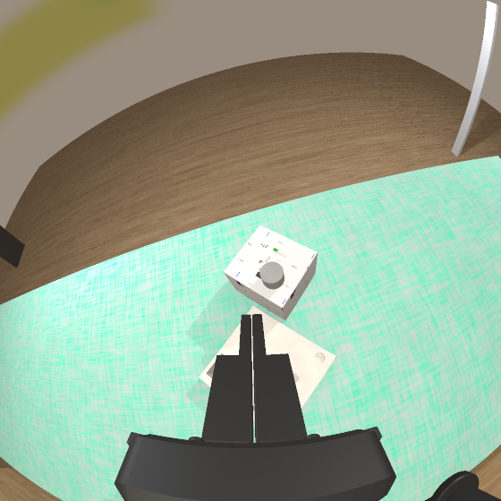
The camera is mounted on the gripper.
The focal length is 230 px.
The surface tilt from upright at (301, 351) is 90 degrees.
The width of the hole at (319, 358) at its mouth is 1.4 centimeters.
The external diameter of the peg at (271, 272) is 2.8 centimeters.
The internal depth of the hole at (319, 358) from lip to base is 0.5 centimeters.
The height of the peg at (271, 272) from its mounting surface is 1.9 centimeters.
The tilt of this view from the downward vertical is 33 degrees.
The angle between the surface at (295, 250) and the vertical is 90 degrees.
